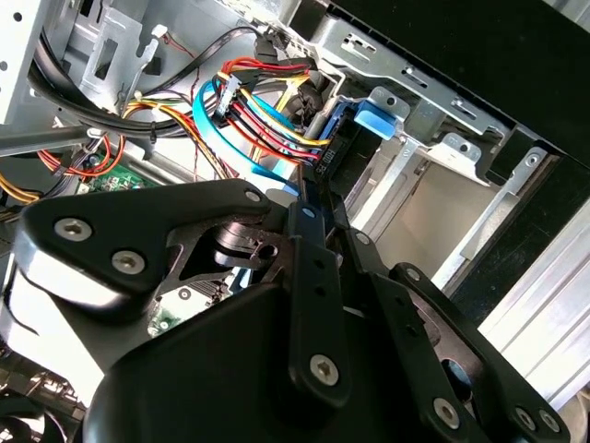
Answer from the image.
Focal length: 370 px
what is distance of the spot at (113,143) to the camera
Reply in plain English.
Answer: Its depth is about 30.8 centimetres.
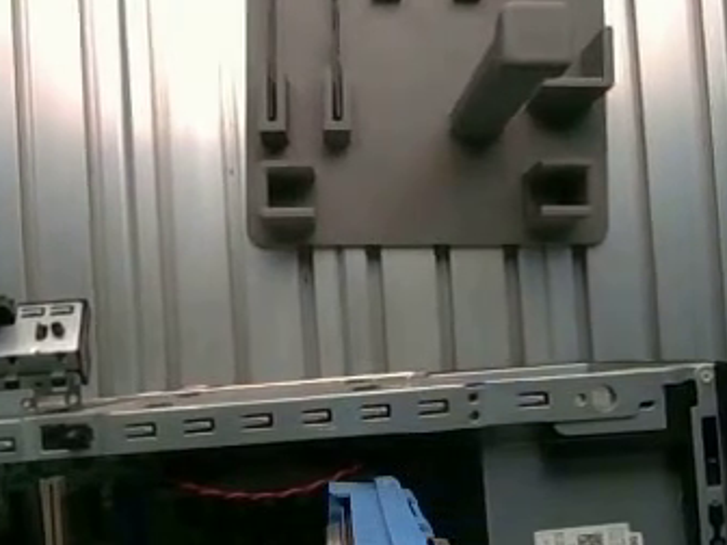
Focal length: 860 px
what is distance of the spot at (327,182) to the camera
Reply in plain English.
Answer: Its depth is about 49.6 centimetres.
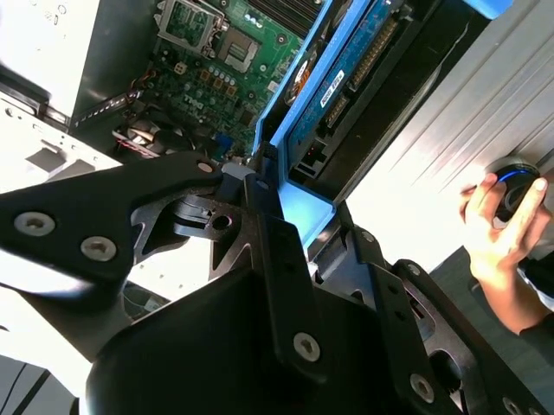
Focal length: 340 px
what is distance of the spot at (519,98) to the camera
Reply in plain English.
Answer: Its depth is about 41.4 centimetres.
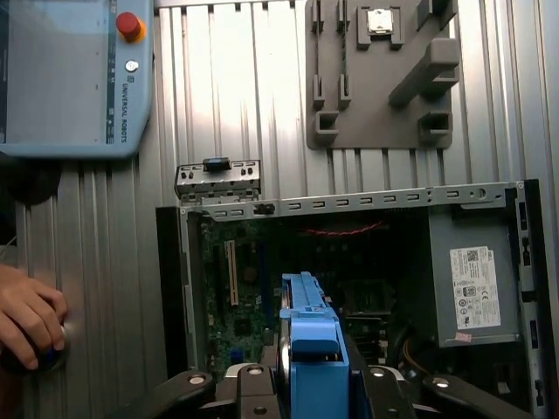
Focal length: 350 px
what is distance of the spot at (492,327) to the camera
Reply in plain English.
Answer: Its depth is about 33.1 centimetres.
